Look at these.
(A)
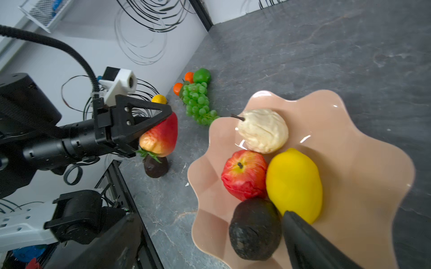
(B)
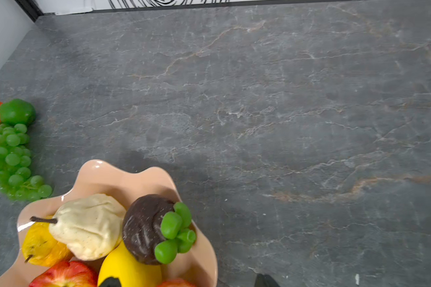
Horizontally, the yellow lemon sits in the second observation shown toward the left.
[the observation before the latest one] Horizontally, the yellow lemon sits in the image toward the right.
